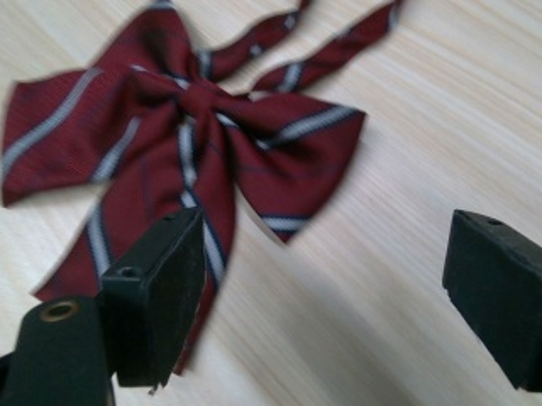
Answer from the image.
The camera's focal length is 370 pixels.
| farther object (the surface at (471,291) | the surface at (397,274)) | surface at (397,274) |
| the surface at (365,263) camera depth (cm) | 13.3 |
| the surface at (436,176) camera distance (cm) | 14.1 |
